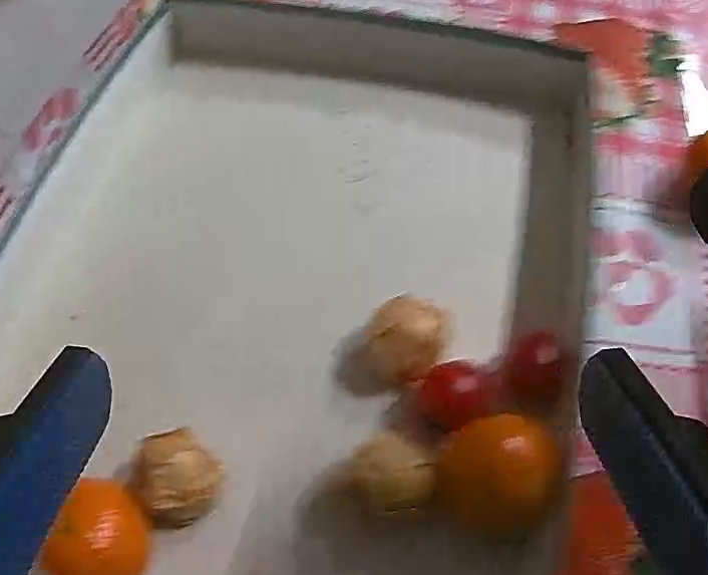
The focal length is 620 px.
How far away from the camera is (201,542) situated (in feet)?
0.61

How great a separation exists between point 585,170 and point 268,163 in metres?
0.13

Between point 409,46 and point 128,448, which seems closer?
point 128,448

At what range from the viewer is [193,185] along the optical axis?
25.7cm

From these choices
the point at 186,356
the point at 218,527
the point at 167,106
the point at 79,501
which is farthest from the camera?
the point at 167,106

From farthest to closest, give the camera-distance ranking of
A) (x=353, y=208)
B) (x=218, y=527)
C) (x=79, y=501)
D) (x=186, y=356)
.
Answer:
1. (x=353, y=208)
2. (x=186, y=356)
3. (x=218, y=527)
4. (x=79, y=501)

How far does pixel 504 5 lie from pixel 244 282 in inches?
8.45

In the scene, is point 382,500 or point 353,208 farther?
point 353,208

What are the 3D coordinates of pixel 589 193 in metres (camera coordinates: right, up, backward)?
(0.089, 0.033, -0.220)

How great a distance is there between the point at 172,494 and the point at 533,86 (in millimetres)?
221

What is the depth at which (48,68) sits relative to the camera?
1.16 metres

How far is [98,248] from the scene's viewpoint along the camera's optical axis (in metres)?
0.24

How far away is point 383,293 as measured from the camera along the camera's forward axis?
0.747 feet

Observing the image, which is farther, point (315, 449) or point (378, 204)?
point (378, 204)

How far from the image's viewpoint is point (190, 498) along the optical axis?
0.18 metres

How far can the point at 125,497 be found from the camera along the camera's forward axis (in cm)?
17.4

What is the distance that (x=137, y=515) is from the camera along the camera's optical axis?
173 mm

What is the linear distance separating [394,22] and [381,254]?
0.354 feet

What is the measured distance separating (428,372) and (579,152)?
4.55 inches

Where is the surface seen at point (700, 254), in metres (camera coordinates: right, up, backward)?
(0.144, 0.009, -0.229)

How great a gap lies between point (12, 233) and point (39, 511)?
0.16 metres

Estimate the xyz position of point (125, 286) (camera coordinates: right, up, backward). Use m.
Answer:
(-0.090, -0.002, -0.234)

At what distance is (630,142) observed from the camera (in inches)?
10.23
